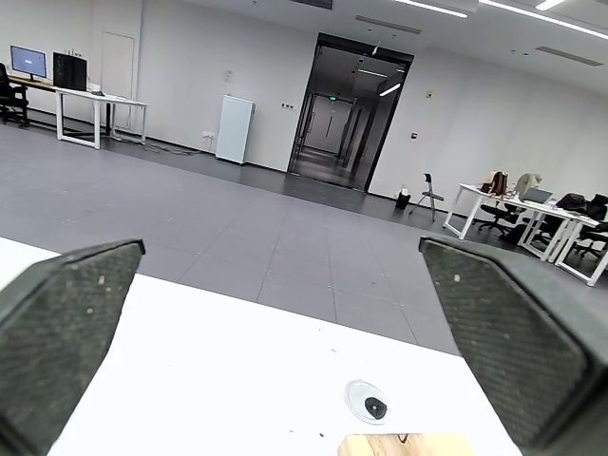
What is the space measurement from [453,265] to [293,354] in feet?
1.230

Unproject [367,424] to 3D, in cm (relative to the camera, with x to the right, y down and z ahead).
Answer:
(8.0, 22.0, 34.3)

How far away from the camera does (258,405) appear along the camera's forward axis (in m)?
0.332

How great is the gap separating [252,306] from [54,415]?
0.436 metres

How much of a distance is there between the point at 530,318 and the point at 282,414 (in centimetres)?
33.5

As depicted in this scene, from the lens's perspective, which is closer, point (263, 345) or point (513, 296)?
point (513, 296)

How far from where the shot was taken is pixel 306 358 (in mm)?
414

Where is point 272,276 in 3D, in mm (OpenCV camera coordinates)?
(-181, 251, 1886)

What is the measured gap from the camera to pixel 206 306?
0.462 metres

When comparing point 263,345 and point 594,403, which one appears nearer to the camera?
point 594,403

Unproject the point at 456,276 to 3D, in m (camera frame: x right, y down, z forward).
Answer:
(0.043, 0.010, 0.079)

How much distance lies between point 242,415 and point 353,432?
0.417 ft

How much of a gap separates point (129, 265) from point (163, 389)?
0.978 feet

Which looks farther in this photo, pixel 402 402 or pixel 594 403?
pixel 402 402

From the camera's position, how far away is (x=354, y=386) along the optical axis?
392 millimetres

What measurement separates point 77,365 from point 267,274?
186.2 centimetres

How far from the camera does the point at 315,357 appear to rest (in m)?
0.420

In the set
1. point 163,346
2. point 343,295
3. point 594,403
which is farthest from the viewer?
point 343,295

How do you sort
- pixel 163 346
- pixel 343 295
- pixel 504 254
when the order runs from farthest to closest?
1. pixel 343 295
2. pixel 163 346
3. pixel 504 254

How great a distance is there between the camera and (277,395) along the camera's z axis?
34.9 centimetres

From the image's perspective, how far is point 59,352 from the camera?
0.205 ft

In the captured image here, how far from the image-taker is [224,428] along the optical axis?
29.8 centimetres

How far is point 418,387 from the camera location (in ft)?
1.370
